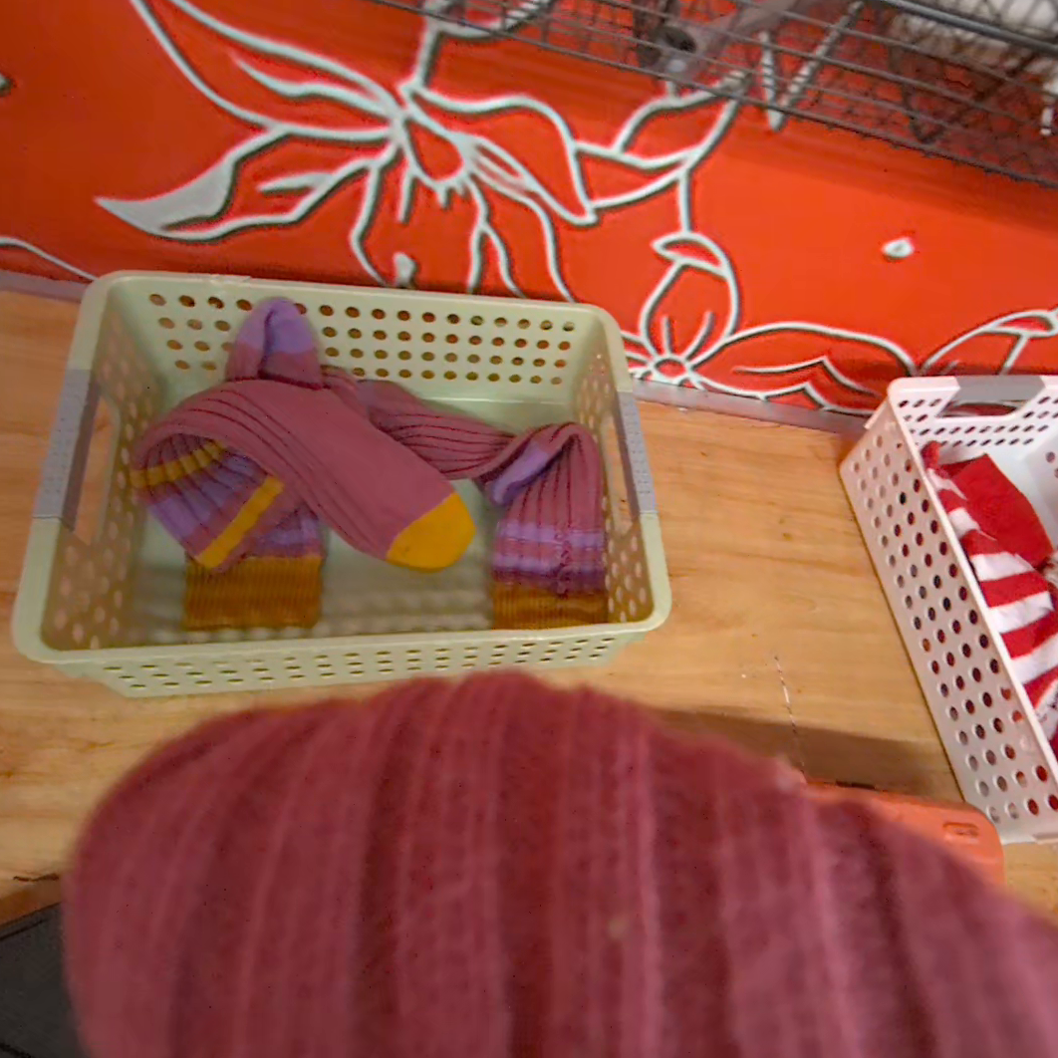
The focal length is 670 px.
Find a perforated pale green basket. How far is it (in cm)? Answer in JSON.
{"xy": [525, 364], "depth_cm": 45.9}
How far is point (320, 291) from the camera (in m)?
0.39
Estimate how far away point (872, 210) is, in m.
0.43
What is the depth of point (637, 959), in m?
0.08
